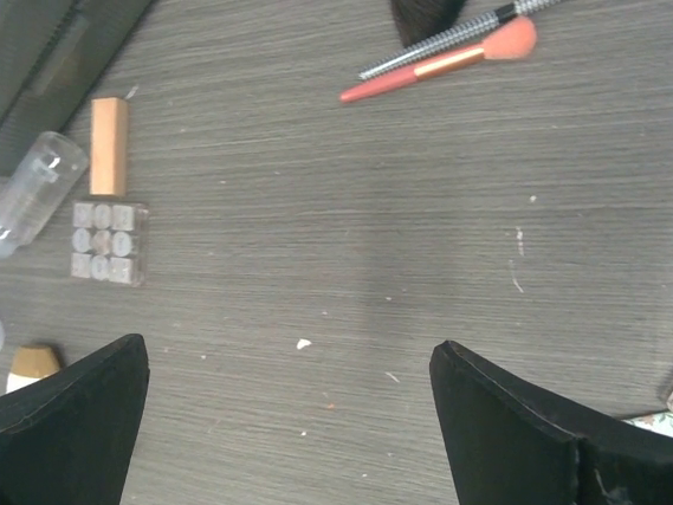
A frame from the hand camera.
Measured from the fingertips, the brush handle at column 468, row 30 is 25 centimetres away.
